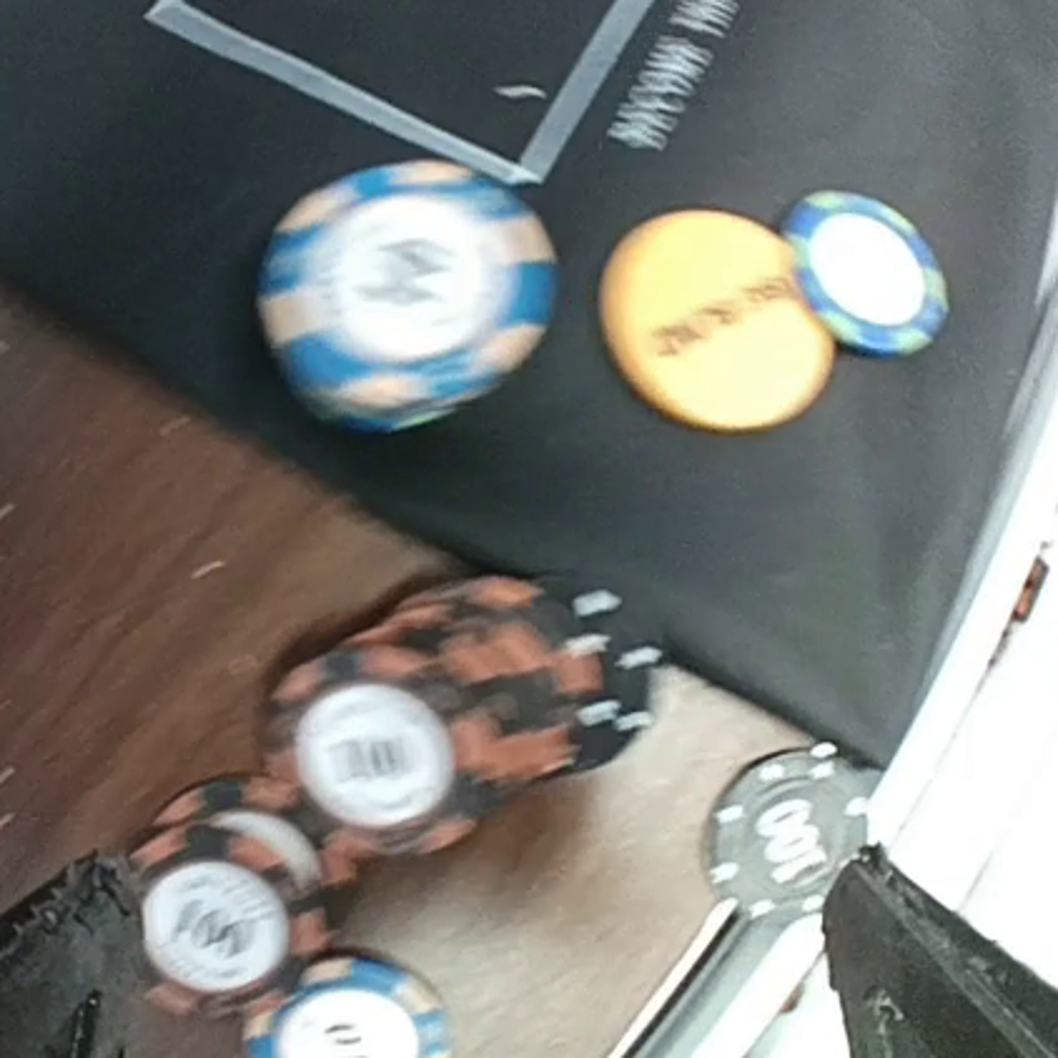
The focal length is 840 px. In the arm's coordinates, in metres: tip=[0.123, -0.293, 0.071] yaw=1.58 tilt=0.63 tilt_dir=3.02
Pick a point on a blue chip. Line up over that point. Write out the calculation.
Blue chip: at (871, 282)
Going straight down, the gripper lands at: (463, 836)
Gap right in the picture ≈ 0.091 m
Gap up in the picture ≈ 0.110 m
Picture right, in the arm's axes = (cos(yaw), sin(yaw)) = (cos(1.58), sin(1.58)) = (-0.009, 1.000)
Picture up, in the arm's axes = (-sin(yaw), cos(yaw)) = (-1.000, -0.009)
Move = gap right × picture right + gap up × picture up = 0.091 × (-0.009, 1.000) + 0.110 × (-1.000, -0.009) = (-0.111, 0.090) m
New position = tip + move = (0.123, -0.293) + (-0.111, 0.090) = (0.012, -0.203) m
Distance to move = √((-0.111)² + 0.090²) = 0.143 m
Already lined up (within 0.02 m)? 0.143 ≥ 0.02, so no
